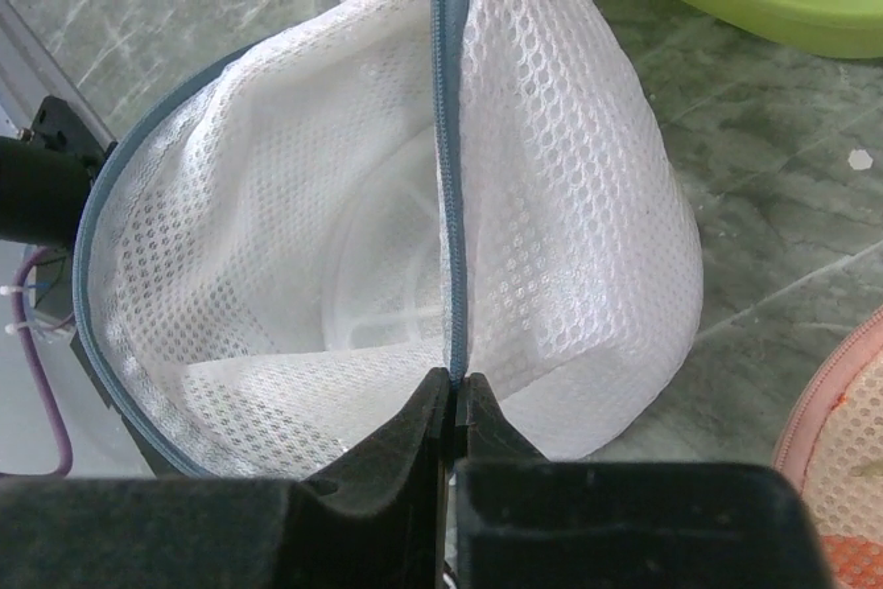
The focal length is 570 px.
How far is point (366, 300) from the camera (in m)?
0.236
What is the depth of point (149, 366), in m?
0.162
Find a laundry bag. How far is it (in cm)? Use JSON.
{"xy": [387, 207], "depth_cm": 23.1}
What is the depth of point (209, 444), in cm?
15.6
